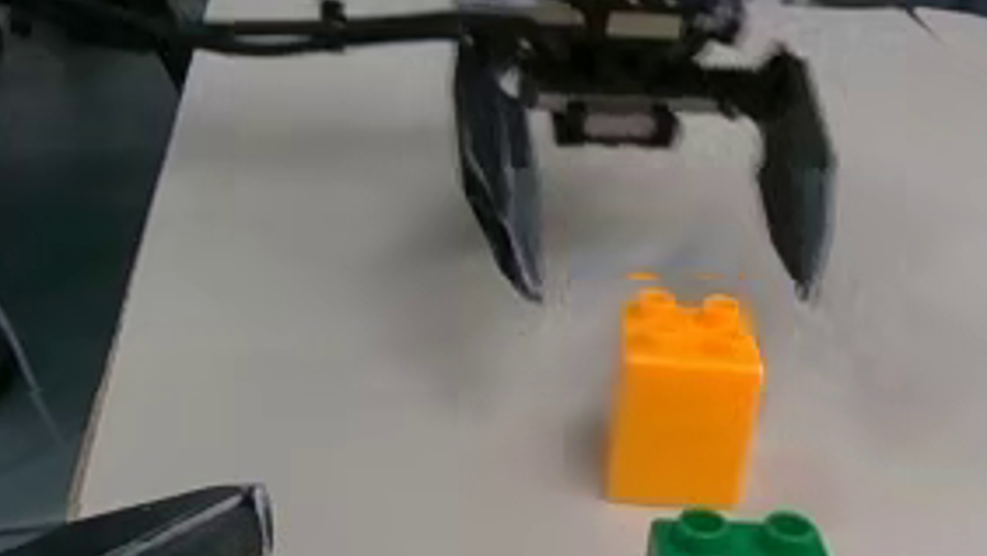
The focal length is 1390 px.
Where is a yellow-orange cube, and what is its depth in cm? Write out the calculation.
Position in the image: (687, 403)
Opposite edges: (617, 394), (756, 408)
Apparent size = sqrt((756 - 617)^2 + (408 - 394)^2) = 140 px
Real size ≈ 3.0 cm
Distance from the camera = focal length * real size / apparent size = 1390 * 3.0 / 140 = 29.8 cm
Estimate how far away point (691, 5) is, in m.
0.335
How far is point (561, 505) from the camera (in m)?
0.301
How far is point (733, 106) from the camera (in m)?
0.353
